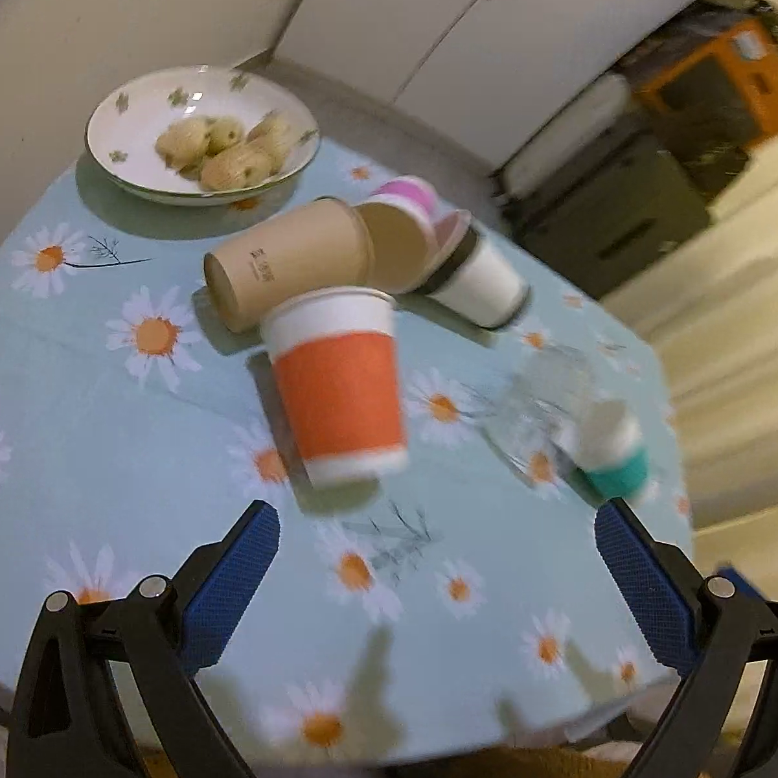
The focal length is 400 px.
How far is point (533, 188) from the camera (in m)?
1.261
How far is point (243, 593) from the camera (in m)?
0.083
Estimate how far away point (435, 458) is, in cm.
27.2
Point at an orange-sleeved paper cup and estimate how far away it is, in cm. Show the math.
Location: (329, 341)
Opposite edges: (322, 289), (354, 481)
Size in the image = √((354 - 322)² + (481 - 289)²) = 195 px
Actual size ≈ 9.5 cm
Distance = focal length × actual size / size in the image = 400 × 9.5 / 195 = 19.5 cm
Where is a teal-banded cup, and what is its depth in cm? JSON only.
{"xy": [609, 455], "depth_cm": 31.1}
